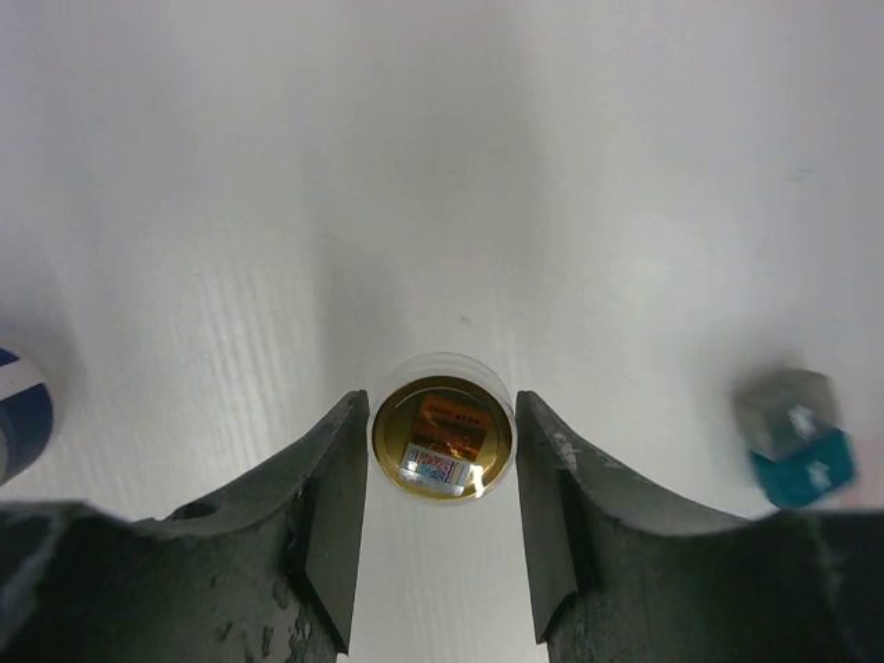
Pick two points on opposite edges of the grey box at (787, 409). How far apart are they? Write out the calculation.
Physical span ≈ 3.3 cm
Edge pixels: (772, 376), (805, 448)
Apparent span = √((805 - 772)² + (448 - 376)²) = 79 px
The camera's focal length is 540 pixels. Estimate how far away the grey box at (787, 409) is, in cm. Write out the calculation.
Depth = focal length × physical span / apparent span = 540 × 3.3 / 79 = 22.6 cm
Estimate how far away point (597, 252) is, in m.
0.225
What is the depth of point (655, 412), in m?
0.241
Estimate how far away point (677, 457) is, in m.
0.247
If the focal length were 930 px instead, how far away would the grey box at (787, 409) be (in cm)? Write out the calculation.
Depth = focal length × physical span / apparent span = 930 × 3.3 / 79 = 38.8 cm
